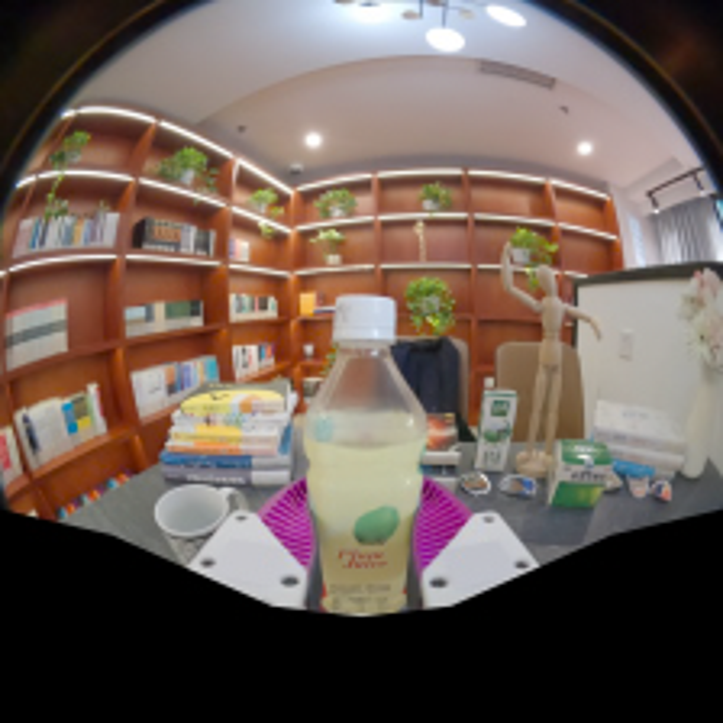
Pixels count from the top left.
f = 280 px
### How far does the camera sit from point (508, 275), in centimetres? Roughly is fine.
35 centimetres

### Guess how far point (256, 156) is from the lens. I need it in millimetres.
1756 millimetres

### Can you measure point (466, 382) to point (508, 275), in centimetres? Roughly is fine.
72 centimetres

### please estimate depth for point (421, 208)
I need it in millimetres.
2173 millimetres

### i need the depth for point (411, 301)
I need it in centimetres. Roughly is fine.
215 centimetres

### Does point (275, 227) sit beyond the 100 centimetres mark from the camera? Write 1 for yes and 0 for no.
1

